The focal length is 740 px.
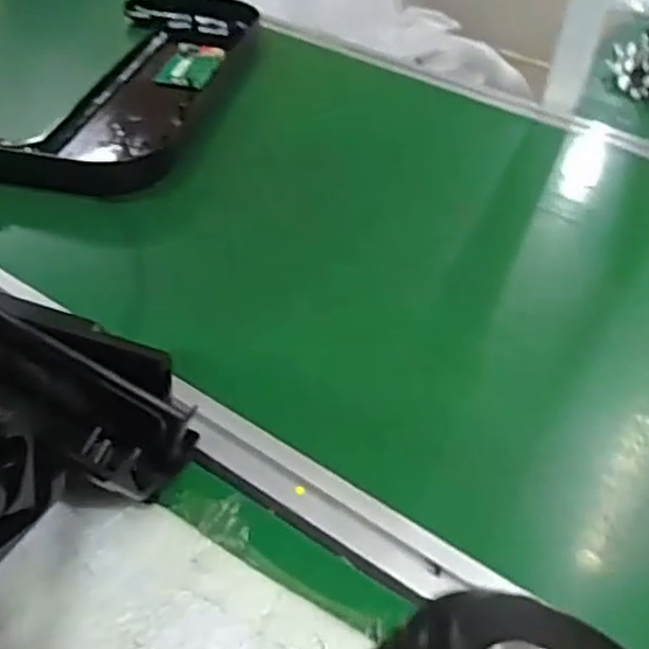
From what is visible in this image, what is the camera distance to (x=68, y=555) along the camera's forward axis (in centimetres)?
43.6

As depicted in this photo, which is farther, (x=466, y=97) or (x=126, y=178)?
(x=466, y=97)

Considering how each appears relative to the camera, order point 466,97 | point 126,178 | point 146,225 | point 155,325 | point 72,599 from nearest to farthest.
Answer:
point 72,599, point 155,325, point 146,225, point 126,178, point 466,97

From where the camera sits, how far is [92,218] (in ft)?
2.33

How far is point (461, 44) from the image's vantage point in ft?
5.25

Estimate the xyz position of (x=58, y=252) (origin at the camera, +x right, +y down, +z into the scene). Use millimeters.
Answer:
(-233, -63, 653)

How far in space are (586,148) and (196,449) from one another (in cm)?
60.2

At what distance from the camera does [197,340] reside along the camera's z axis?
59.3 centimetres

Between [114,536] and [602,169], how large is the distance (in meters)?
0.65

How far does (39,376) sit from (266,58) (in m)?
0.64

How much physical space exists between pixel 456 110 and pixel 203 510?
0.61 m

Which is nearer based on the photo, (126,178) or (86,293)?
(86,293)

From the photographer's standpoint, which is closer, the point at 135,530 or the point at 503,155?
the point at 135,530

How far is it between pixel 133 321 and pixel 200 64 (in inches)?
19.53

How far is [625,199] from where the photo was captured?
0.82 m

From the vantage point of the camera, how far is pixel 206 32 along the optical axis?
3.508 feet

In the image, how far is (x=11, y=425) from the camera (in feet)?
1.17

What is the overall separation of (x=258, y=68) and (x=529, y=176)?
0.37 m

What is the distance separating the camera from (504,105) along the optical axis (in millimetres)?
934

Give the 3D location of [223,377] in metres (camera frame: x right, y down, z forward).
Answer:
(-0.078, 0.041, 0.575)

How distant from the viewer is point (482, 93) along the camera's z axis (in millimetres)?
951

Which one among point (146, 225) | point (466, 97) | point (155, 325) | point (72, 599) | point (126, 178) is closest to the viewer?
point (72, 599)

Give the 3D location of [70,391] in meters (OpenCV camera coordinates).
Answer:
(-0.158, 0.042, 0.463)
